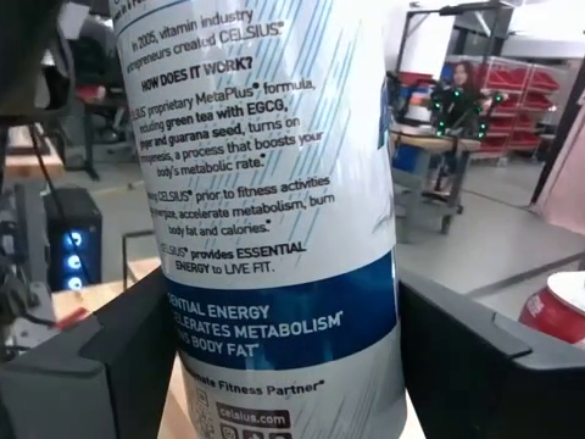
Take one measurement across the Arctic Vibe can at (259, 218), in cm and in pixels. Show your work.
True size ~ 4.9 cm
Opposite edges: (155, 223), (393, 212)
Apparent size = sqrt((393 - 155)**2 + (223 - 212)**2) = 238 px
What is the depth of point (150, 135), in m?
0.077
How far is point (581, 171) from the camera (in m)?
3.718
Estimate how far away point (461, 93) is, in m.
3.137
